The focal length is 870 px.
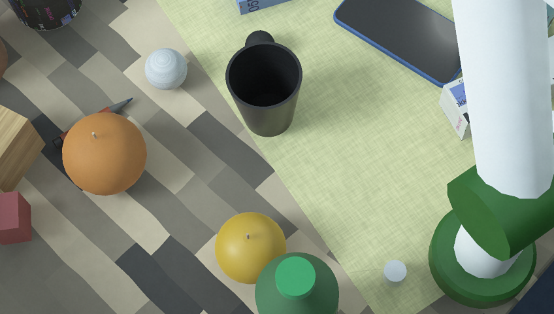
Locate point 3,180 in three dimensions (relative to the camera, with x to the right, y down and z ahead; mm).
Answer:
(-262, 23, 836)

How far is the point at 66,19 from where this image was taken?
924mm

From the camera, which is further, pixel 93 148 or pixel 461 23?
pixel 93 148

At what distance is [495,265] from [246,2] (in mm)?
375

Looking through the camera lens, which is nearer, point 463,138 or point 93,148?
point 93,148

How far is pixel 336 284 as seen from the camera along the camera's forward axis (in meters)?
0.692

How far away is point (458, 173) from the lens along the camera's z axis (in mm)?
848

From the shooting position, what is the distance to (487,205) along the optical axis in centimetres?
61.1

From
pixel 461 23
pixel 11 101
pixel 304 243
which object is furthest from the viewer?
pixel 11 101

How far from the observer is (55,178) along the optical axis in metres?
0.865

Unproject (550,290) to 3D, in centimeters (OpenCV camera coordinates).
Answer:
(45.7, 22.3, 145.9)

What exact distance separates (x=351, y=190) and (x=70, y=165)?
0.877 ft

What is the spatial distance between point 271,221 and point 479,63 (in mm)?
310

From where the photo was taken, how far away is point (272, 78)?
0.864 metres

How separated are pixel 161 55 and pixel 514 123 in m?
0.414

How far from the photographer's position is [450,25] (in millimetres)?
903

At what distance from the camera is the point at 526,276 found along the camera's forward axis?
770mm

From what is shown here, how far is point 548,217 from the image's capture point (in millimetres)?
623

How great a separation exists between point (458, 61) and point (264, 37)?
0.198 metres

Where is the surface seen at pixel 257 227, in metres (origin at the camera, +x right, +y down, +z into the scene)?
(-0.018, 0.063, 0.773)

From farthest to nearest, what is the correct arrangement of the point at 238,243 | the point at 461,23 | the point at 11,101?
the point at 11,101, the point at 238,243, the point at 461,23

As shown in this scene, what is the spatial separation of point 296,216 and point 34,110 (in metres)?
0.293

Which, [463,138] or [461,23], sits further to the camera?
[463,138]
